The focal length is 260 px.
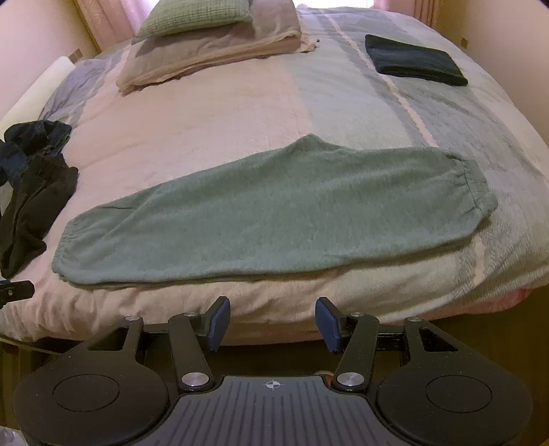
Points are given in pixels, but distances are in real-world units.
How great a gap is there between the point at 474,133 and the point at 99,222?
84.1 centimetres

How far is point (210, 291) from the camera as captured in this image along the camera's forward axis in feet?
1.166

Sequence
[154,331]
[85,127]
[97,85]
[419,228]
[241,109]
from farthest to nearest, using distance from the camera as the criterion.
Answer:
[97,85] > [85,127] > [241,109] > [419,228] > [154,331]

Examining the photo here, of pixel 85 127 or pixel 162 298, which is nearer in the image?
pixel 162 298

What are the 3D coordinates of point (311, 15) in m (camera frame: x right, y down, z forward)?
(0.167, -0.924, 0.903)

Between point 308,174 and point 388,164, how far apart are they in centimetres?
13.9

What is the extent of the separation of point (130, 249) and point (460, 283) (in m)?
0.537

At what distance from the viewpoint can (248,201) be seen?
423mm

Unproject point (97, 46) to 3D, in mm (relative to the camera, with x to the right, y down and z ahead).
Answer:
(-1218, -1250, 1217)

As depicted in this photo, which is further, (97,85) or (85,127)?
(97,85)

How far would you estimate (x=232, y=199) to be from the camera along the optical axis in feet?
1.407

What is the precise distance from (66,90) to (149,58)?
25.60 inches

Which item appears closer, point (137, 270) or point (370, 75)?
point (137, 270)

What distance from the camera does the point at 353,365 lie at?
6.1cm

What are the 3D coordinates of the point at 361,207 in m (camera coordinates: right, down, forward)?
(0.132, -0.025, 0.389)

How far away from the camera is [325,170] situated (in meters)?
0.429

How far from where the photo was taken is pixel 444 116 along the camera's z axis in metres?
0.499

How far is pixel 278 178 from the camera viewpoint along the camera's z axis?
17.13 inches

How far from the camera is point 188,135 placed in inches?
21.95

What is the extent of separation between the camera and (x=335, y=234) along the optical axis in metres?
0.373

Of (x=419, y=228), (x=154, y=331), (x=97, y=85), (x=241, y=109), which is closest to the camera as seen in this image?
(x=154, y=331)

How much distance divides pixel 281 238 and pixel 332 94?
39.7 centimetres

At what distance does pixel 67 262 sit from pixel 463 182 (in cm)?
73.9
